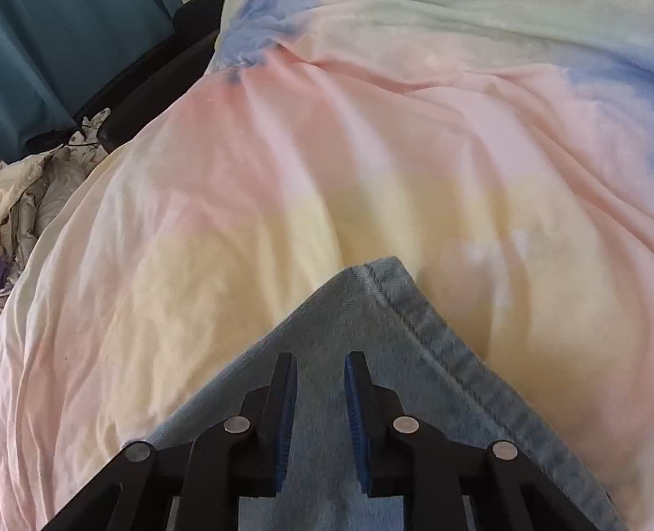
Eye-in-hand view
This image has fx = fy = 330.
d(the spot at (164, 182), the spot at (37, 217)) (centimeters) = 66.6
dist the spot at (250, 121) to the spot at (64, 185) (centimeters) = 70.0
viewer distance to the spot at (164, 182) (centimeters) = 28.2
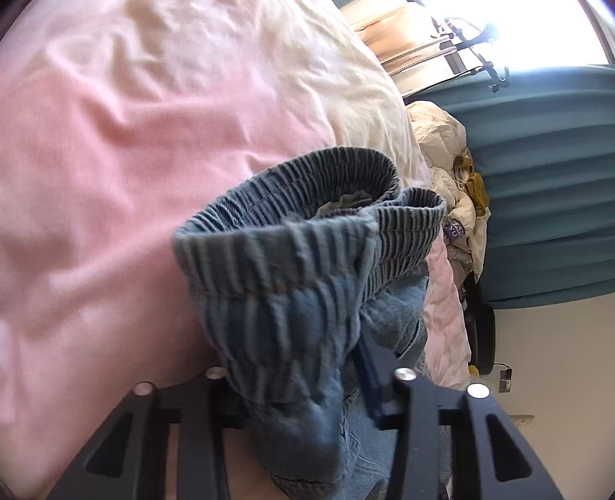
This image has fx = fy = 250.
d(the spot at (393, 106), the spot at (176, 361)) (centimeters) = 37.8
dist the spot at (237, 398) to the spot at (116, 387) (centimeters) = 5.3
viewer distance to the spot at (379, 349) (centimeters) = 8.7
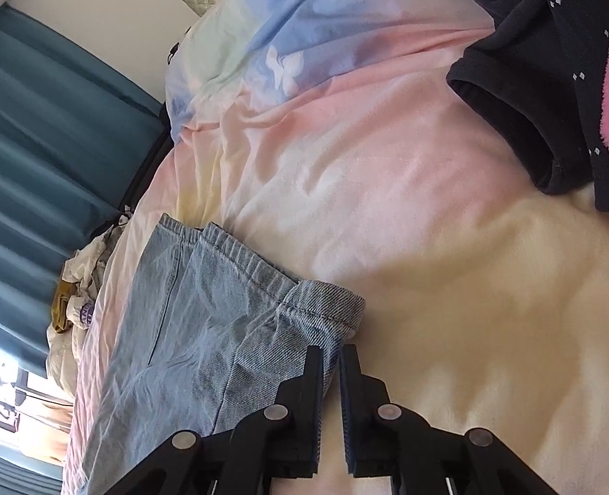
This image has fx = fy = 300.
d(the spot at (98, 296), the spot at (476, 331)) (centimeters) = 79.1
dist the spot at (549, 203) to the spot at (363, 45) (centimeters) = 21.5
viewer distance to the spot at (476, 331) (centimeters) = 10.8
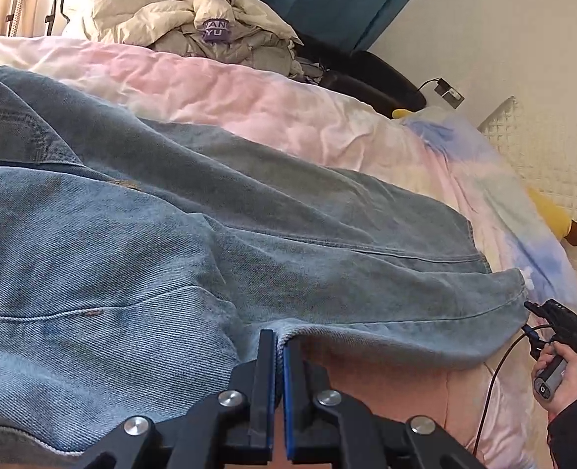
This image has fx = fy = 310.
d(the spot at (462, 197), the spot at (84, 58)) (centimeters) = 91.9
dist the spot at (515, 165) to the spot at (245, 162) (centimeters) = 124.5
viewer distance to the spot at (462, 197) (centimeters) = 76.9
